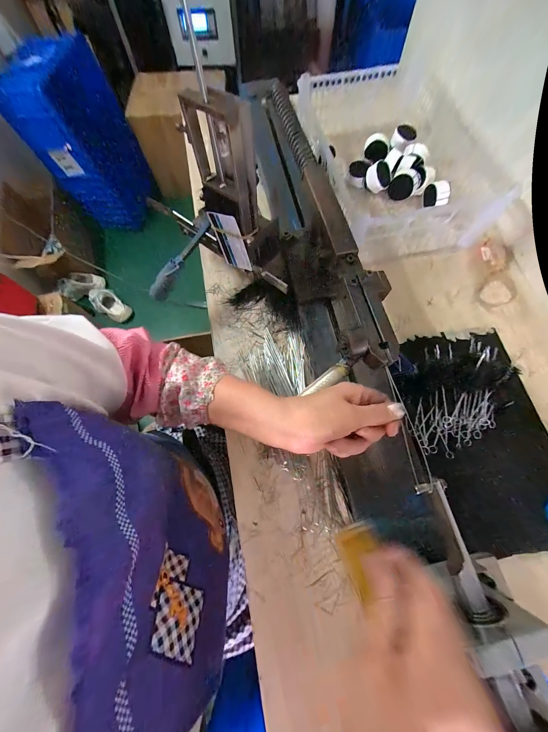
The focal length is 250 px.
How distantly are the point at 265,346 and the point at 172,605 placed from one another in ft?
1.098

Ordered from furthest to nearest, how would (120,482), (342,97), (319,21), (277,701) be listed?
(319,21)
(342,97)
(277,701)
(120,482)

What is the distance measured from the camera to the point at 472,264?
1.548ft

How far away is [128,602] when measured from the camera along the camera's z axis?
16.4 centimetres

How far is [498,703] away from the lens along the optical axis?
0.652ft

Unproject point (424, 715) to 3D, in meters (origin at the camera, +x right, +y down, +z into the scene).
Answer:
(0.072, 0.167, 0.122)

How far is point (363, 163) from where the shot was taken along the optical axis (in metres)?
0.520

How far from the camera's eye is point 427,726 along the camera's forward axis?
11.9cm

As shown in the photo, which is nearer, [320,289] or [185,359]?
[185,359]

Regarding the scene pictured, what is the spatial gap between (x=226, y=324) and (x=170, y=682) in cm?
41.1

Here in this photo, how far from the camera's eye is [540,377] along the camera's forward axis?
41.5cm

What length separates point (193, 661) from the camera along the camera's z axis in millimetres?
189

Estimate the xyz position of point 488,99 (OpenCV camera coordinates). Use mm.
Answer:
(367, -455, 436)

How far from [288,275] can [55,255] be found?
49.75 inches

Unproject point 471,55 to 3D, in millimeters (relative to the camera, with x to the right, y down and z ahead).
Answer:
(338, -532, 436)

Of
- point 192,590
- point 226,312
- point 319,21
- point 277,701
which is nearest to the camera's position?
point 192,590

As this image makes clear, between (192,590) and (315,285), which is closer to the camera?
(192,590)

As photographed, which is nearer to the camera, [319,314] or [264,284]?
[319,314]

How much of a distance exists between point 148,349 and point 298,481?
0.273m

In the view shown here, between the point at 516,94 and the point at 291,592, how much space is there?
0.822m

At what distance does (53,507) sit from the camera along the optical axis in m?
0.142

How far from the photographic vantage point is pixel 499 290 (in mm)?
463

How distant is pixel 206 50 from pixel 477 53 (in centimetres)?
126.8
